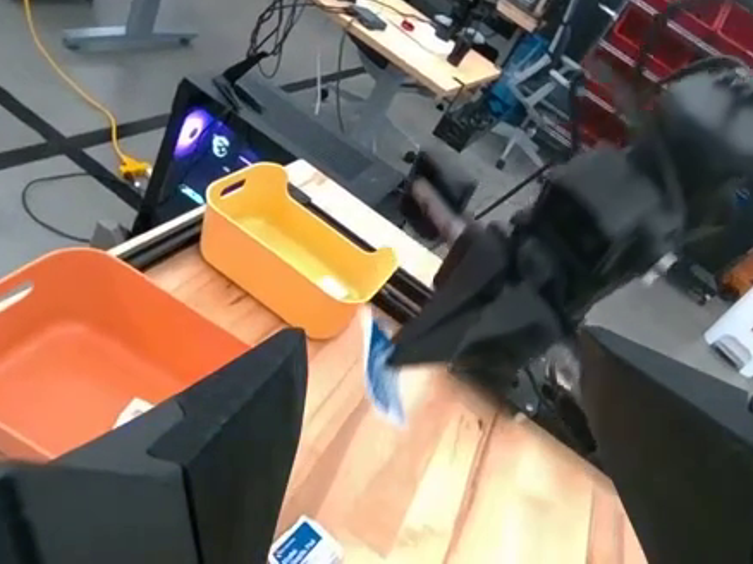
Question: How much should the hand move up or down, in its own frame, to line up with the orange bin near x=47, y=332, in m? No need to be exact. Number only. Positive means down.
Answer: 0.15

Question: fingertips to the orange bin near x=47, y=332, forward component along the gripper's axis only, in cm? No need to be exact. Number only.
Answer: 30

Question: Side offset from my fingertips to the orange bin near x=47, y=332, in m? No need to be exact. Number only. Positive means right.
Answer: -0.29

